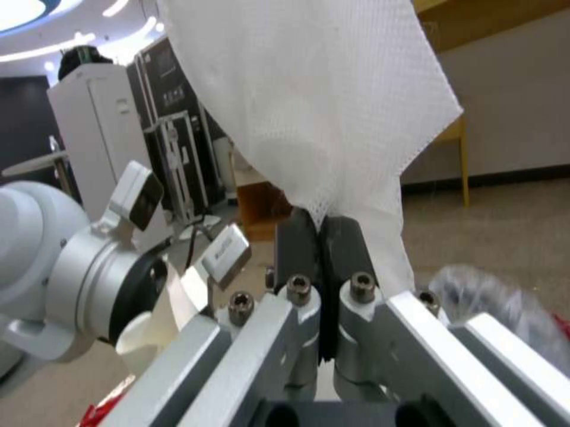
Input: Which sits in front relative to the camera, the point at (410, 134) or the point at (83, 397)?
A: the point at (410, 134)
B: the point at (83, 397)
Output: A
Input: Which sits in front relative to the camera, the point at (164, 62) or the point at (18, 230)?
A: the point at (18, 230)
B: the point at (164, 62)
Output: A
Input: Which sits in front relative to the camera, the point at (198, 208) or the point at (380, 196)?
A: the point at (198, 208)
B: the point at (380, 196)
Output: B
